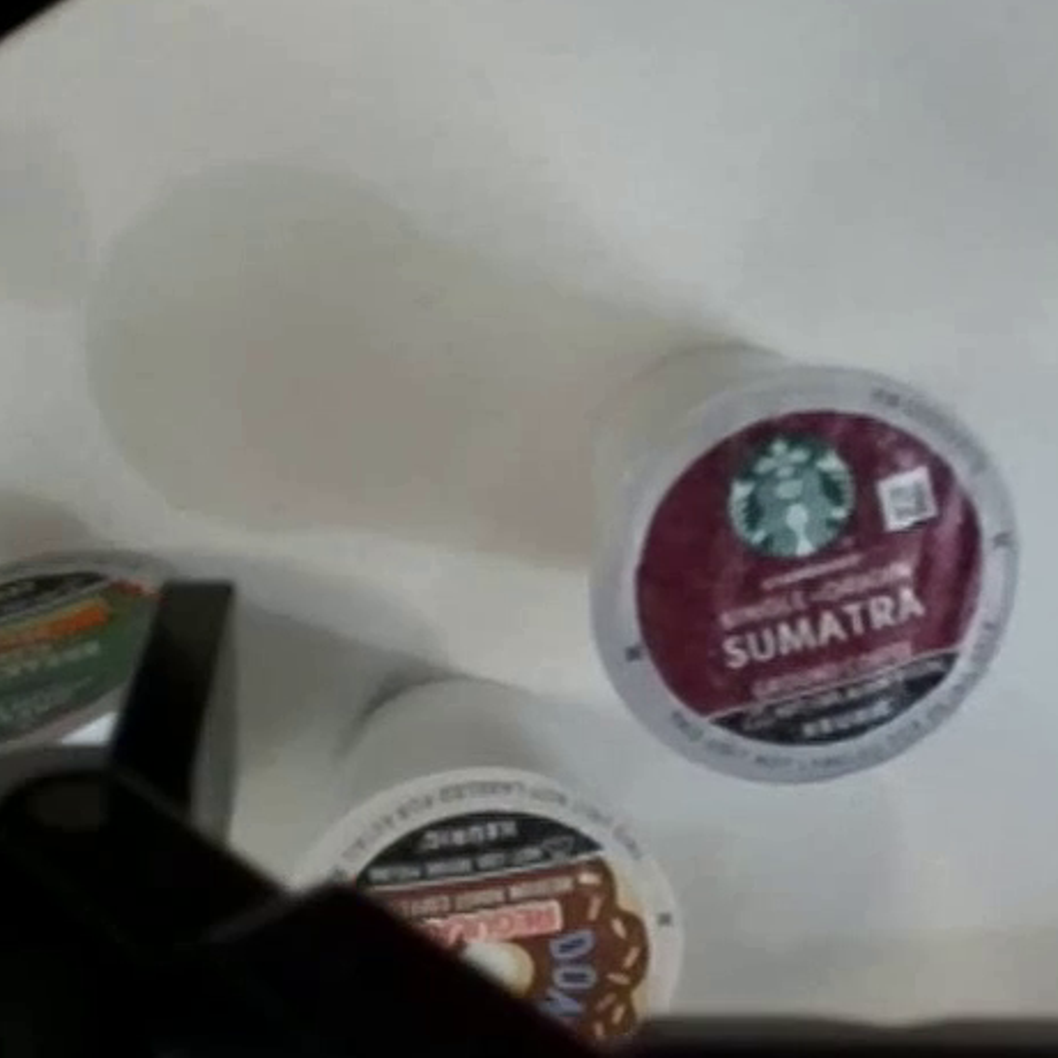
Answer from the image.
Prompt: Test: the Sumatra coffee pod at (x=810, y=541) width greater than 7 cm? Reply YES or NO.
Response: NO.

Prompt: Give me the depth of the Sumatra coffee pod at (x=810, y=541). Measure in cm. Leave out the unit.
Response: 20.2

